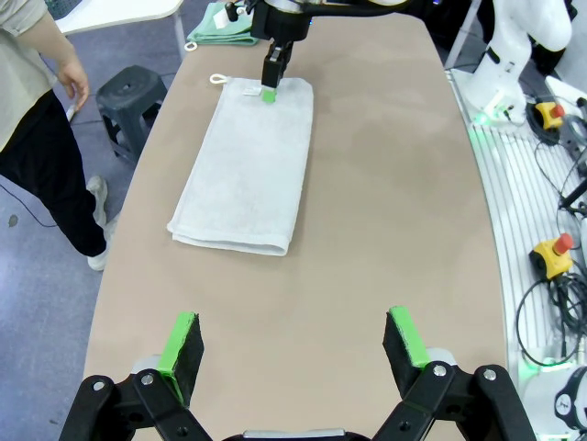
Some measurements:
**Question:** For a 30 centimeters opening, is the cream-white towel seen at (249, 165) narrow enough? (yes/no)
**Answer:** Yes.

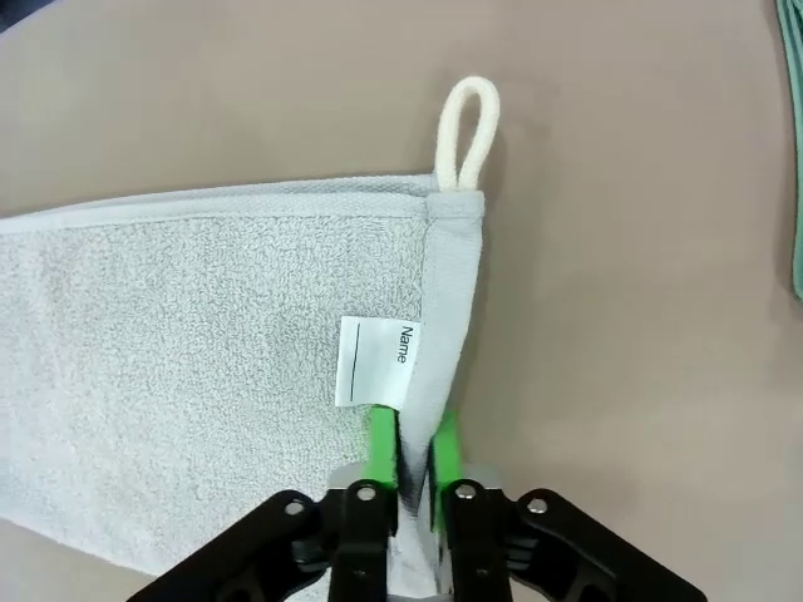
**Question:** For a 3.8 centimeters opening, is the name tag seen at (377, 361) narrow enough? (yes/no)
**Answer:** Yes.

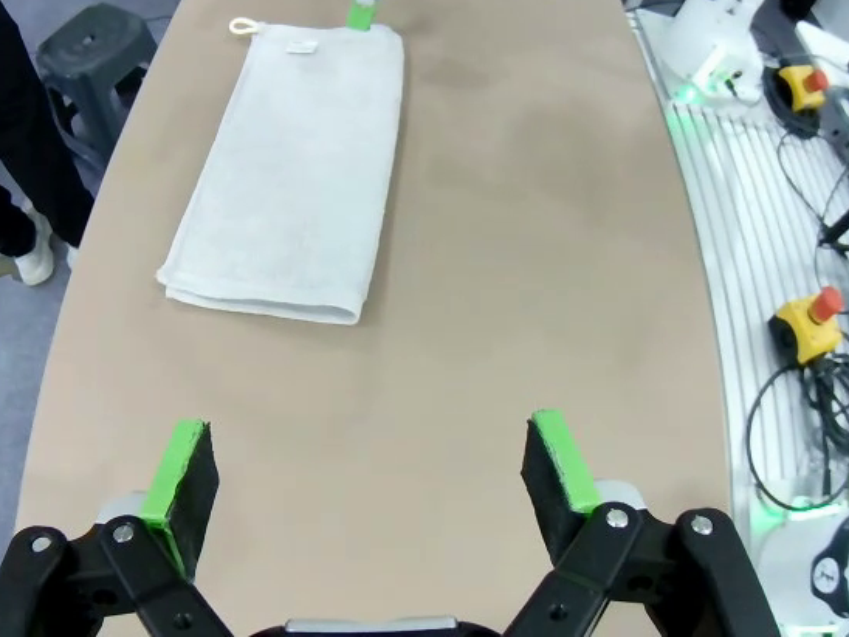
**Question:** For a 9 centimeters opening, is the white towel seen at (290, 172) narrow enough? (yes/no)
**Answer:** No.

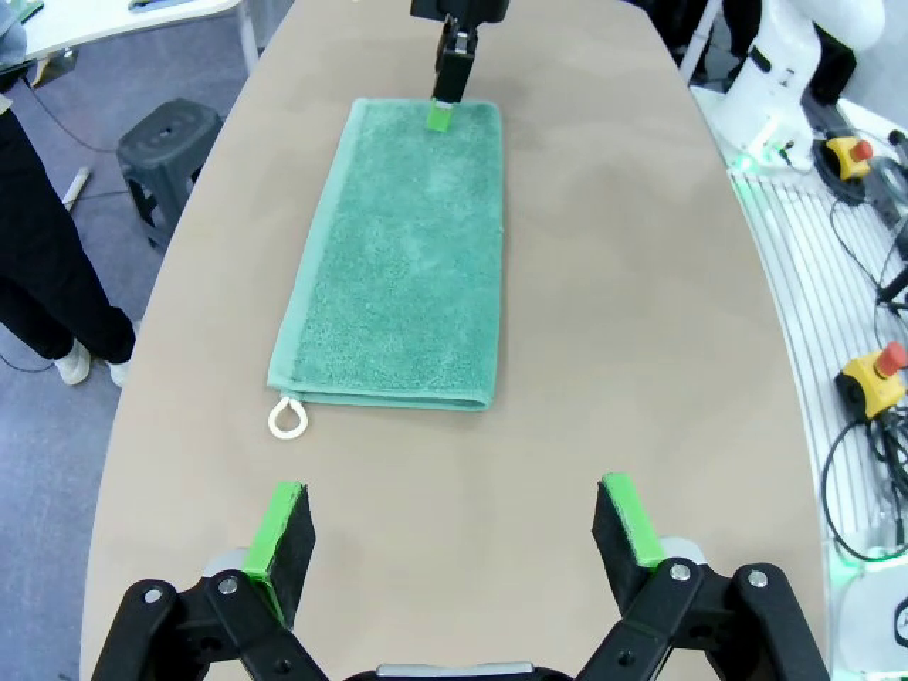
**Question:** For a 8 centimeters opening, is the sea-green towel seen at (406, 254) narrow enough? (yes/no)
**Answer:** No.

